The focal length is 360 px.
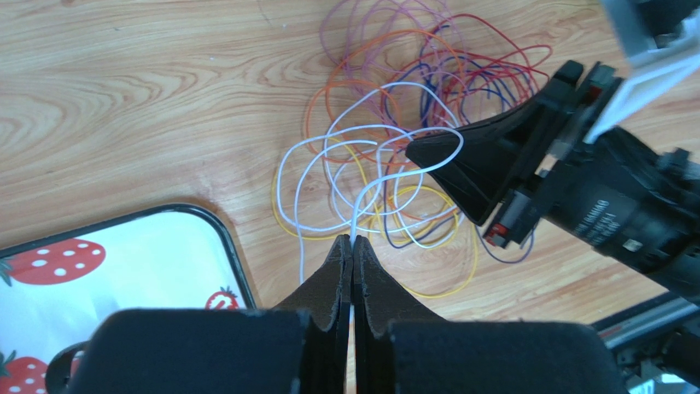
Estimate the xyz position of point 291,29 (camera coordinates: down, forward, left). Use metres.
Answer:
(-0.145, 0.301, 0.054)

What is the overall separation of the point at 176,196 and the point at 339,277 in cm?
25.4

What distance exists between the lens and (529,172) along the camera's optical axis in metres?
0.188

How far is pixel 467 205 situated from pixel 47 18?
12.96 inches

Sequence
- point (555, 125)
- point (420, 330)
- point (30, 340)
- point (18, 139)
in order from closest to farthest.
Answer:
point (420, 330), point (555, 125), point (18, 139), point (30, 340)

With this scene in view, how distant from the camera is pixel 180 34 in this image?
28.0 centimetres

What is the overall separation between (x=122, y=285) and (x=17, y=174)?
0.374ft

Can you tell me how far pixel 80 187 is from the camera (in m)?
0.281

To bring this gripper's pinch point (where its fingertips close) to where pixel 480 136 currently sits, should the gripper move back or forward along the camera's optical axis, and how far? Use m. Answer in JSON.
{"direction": "forward", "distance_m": 0.061}

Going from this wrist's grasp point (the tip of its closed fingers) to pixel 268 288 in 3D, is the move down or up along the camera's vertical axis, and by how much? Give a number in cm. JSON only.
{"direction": "down", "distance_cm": 6.5}

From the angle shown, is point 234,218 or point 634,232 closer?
point 634,232

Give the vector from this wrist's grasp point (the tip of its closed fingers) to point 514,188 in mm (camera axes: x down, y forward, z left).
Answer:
(-26, 48, -90)

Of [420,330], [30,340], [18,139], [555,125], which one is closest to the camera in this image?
[420,330]

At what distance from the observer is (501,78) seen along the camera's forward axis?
362 mm

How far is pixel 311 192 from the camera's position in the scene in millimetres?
332

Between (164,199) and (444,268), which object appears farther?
(444,268)

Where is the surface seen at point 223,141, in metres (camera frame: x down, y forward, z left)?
(-0.050, 0.304, 0.112)

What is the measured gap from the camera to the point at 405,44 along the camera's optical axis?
1.081 ft

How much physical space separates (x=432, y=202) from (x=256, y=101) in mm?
197

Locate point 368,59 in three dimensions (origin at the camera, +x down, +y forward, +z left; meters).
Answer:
(-0.128, 0.323, -0.012)

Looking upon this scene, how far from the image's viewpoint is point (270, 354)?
1.19 inches

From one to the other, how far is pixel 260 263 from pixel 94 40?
22.0cm

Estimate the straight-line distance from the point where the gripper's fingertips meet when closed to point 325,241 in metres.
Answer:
0.199

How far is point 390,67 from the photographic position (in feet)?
1.083

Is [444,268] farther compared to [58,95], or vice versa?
[444,268]

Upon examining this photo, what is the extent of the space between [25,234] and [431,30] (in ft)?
1.262

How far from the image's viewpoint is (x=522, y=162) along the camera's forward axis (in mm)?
187
